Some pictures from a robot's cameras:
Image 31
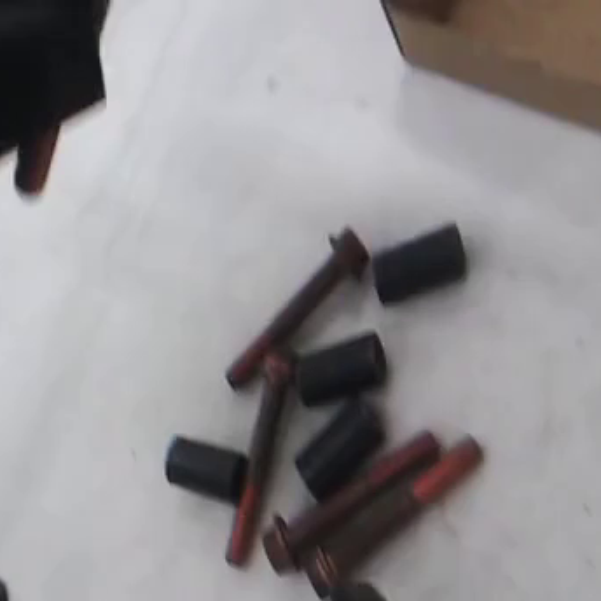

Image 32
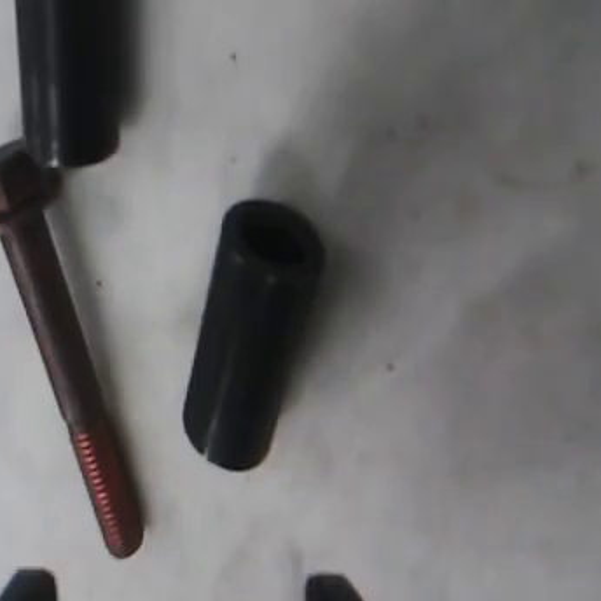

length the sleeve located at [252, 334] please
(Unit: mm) 43 mm
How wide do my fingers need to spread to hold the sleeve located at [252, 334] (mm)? 14 mm
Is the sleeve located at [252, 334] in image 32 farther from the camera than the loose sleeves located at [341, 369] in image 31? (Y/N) N
